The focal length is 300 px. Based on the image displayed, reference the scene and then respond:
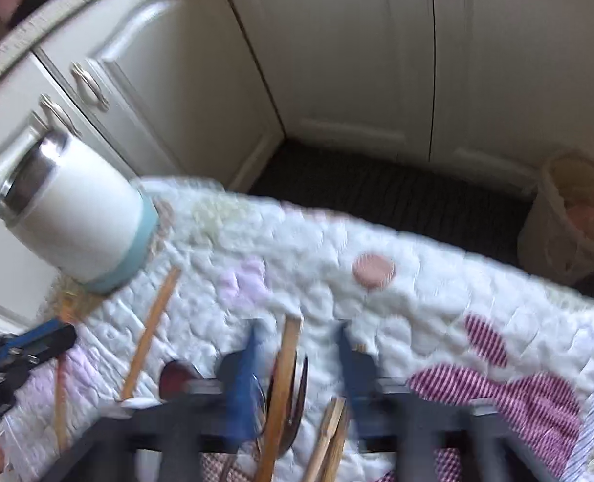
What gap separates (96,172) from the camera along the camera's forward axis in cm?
18.5

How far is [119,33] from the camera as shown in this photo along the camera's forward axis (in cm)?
36.6

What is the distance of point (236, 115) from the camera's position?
723 mm

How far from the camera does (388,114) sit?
698mm

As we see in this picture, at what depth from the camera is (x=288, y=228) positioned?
0.206 m

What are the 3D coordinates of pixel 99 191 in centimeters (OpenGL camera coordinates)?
(-14.5, 3.8, -18.6)

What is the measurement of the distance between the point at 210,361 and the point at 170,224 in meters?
0.127

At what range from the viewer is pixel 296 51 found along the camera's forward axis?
0.637 m

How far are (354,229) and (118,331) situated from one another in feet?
0.649

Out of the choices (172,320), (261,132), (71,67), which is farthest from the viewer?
(261,132)

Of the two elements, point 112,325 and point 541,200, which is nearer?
point 112,325

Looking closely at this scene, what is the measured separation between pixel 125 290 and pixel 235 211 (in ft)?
0.383

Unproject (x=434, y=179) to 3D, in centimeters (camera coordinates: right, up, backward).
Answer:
(39.2, 17.7, -78.8)

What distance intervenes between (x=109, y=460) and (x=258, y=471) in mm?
115

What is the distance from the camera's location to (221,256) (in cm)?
21.0

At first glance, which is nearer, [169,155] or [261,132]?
[169,155]

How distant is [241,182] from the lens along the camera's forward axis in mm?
826
